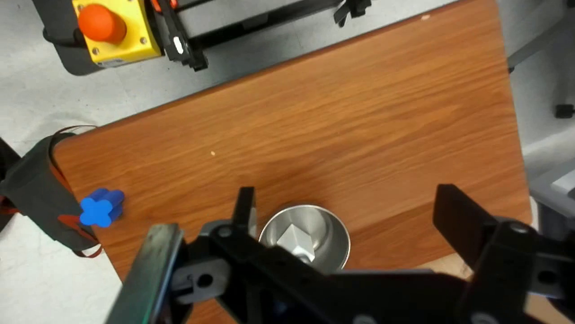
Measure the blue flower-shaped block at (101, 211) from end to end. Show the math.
Actual span ≈ 4.9 cm
Edges: (100, 226), (103, 188)
Span in pixels = √((103 - 100)² + (226 - 188)²) = 38 px
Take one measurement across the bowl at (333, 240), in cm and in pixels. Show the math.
Actual span ≈ 11.3 cm
Edges: (272, 216), (349, 252)
Span in pixels = √((349 - 272)² + (252 - 216)²) = 85 px
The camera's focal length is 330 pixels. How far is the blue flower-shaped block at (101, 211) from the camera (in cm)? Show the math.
Depth = focal length · actual span / span in pixels = 330 · 4.9 / 38 = 42.6 cm
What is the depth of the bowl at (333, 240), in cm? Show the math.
Depth = focal length · actual span / span in pixels = 330 · 11.3 / 85 = 43.9 cm
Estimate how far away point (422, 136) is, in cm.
44.8
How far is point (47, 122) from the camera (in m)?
1.076
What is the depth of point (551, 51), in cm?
120.8
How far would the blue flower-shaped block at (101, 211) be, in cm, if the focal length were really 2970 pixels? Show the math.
Depth = focal length · actual span / span in pixels = 2970 · 4.9 / 38 = 383.0 cm
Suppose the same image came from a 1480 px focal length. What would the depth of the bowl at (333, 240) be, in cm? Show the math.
Depth = focal length · actual span / span in pixels = 1480 · 11.3 / 85 = 196.8 cm
